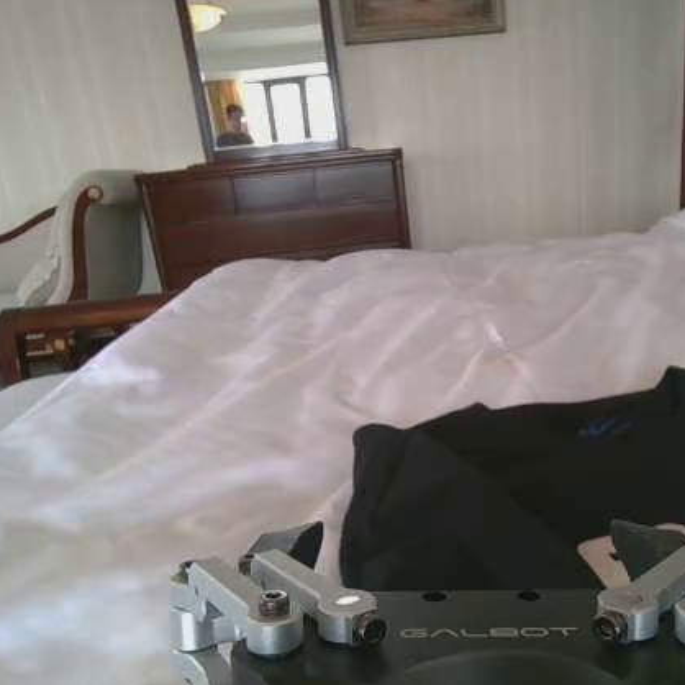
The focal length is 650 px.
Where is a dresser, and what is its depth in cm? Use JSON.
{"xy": [323, 205], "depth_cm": 290.9}
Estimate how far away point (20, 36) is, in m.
2.942
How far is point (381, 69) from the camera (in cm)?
319.4
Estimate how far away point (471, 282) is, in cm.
104.4
